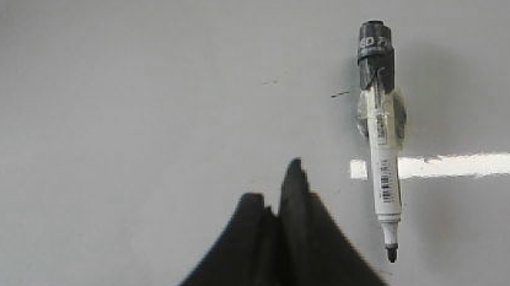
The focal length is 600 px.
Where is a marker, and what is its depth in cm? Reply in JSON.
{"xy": [381, 106], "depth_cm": 34.3}
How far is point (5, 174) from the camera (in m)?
0.376
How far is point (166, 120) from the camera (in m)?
0.376
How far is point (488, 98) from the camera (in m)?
0.366
